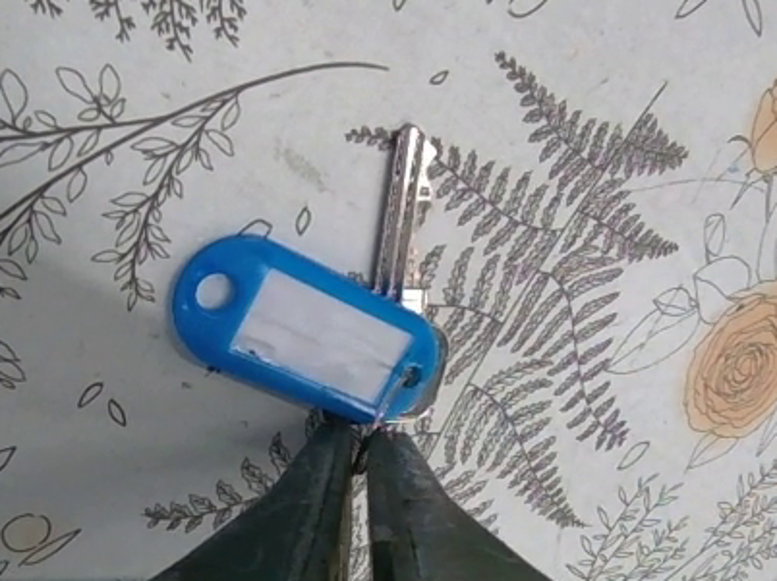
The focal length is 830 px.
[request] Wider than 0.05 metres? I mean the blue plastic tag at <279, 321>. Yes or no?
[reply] No
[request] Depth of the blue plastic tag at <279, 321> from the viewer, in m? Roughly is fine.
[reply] 0.13 metres or so.
